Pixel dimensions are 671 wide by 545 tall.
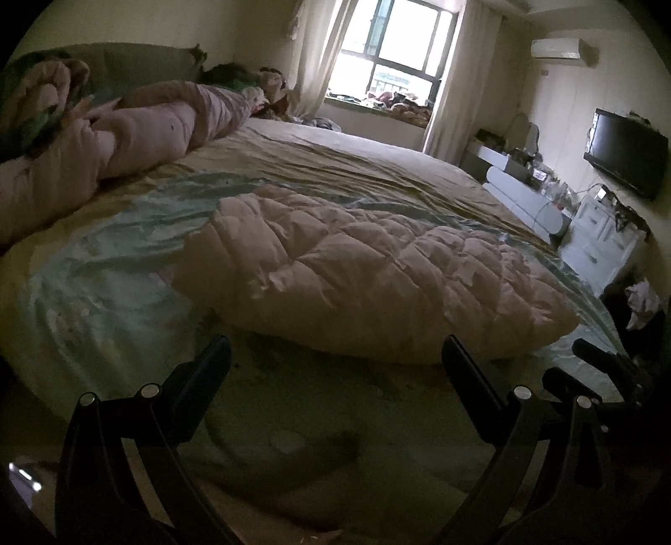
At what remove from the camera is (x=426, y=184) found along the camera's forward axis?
38.58 inches

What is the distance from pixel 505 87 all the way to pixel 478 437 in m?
3.462

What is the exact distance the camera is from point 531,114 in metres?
1.814

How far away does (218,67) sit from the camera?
1.455 m

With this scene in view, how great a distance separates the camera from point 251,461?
166mm

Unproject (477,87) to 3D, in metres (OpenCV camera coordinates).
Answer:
(1.615, -2.037, 2.063)

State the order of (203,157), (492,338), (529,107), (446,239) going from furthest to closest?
(529,107), (203,157), (446,239), (492,338)

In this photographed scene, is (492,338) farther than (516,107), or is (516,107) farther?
(516,107)

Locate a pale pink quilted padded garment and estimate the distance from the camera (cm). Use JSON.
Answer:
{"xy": [369, 273], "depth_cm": 25.5}

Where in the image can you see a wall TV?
(625,155)

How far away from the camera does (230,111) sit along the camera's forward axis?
947 millimetres

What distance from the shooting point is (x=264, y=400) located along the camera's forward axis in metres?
0.218

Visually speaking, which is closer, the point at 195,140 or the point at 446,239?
the point at 446,239

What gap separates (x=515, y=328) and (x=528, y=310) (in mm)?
44

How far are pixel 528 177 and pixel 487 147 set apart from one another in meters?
0.627

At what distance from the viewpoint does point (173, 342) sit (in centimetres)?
23.3

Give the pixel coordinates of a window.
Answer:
[399, 55]

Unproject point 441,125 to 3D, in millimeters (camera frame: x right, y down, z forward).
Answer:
(1175, -1567, 2371)

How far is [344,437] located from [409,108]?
3.104 meters

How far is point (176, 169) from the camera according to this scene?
646 mm
